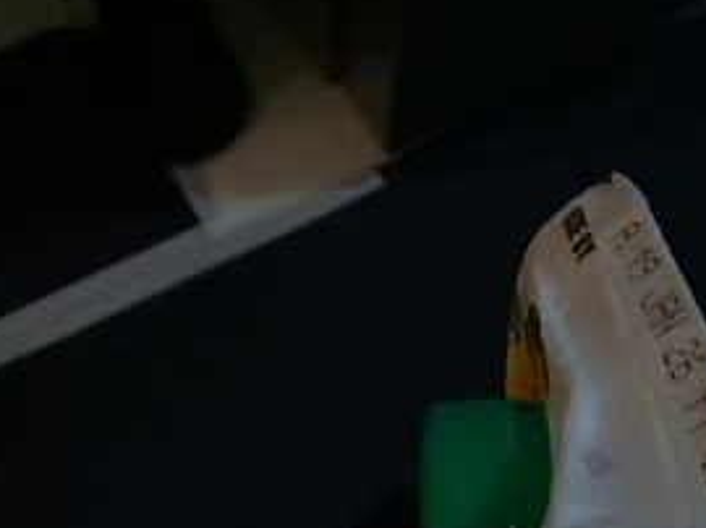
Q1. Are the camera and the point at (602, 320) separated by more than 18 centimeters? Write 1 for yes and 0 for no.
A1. 0

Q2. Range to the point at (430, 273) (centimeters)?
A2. About 74.1 centimeters.

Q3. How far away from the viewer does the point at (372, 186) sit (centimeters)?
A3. About 76.3 centimeters.

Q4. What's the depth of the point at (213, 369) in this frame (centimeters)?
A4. About 71.6 centimeters.

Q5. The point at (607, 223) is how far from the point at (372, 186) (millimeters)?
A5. About 668 millimeters.

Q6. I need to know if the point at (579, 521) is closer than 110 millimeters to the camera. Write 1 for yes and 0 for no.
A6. 1

